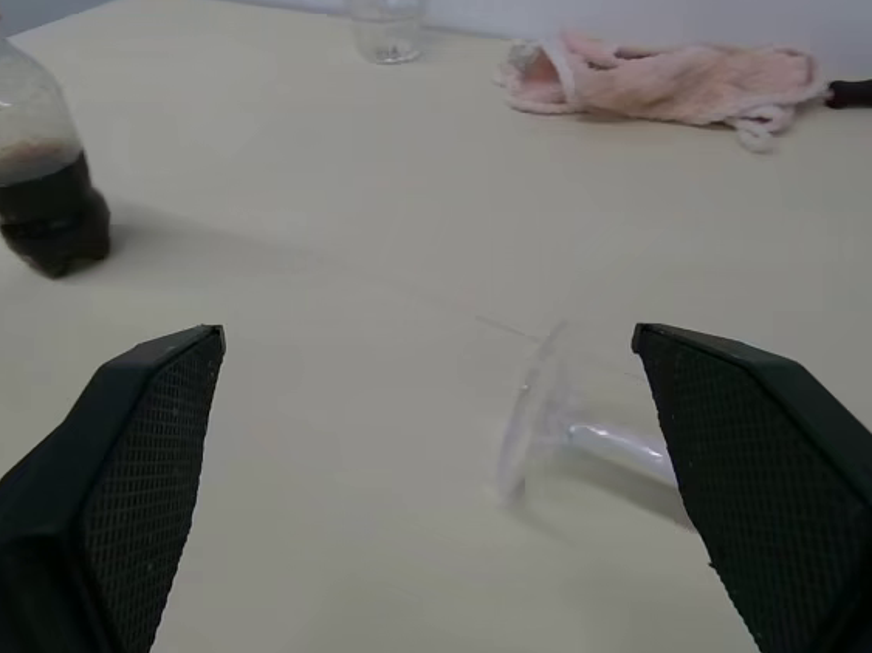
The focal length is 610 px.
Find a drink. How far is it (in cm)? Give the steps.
Position in the image: (54, 217)
Endpoints: (20, 148), (72, 266)
Size in the image = sqrt((72 - 20)**2 + (266 - 148)**2) = 129 px
True size ~ 7.4 cm
Distance = focal length * true size / size in the image = 610 * 7.4 / 129 = 35.0 cm
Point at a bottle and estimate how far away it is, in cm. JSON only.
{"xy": [2, 115], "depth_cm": 31.1}
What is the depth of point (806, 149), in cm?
43.2
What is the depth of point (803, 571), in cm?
6.4
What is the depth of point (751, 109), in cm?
46.3
